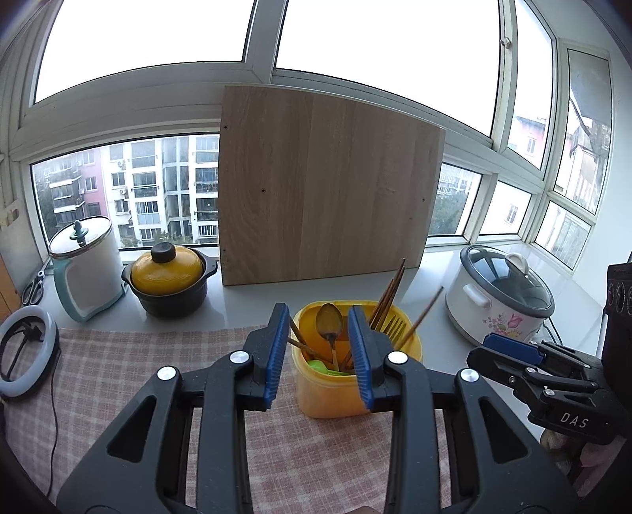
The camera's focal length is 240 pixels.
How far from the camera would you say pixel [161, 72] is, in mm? Somewhere near 305 mm.
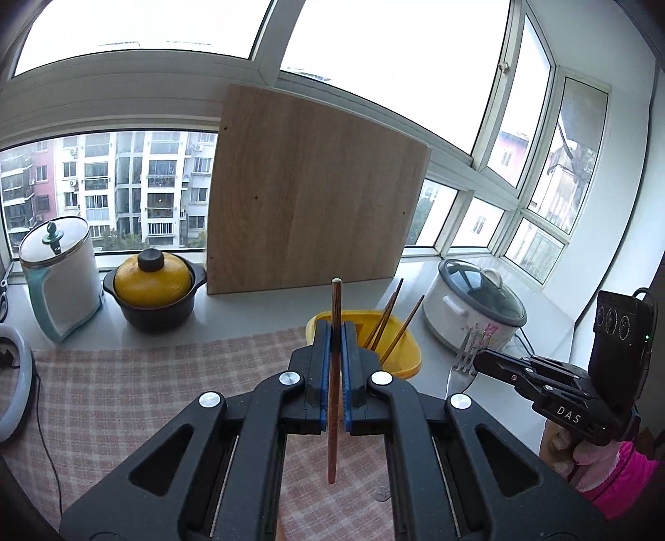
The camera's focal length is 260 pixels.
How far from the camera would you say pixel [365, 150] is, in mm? Somewhere near 540 mm.
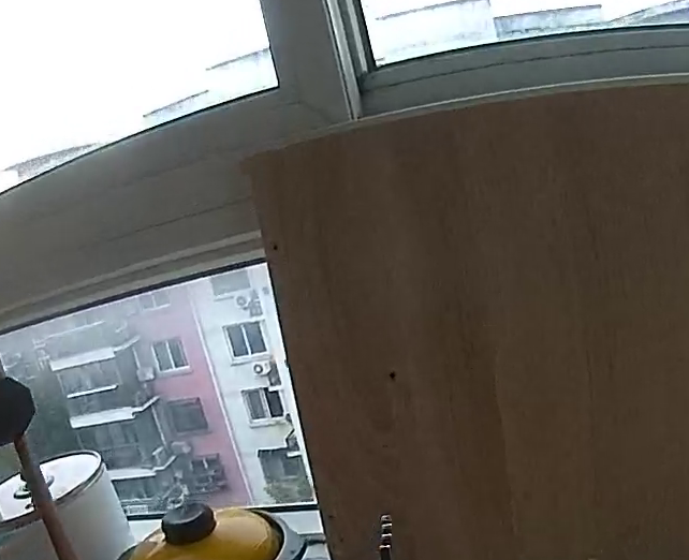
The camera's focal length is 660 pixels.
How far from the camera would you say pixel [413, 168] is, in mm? Somewhere near 523 mm.
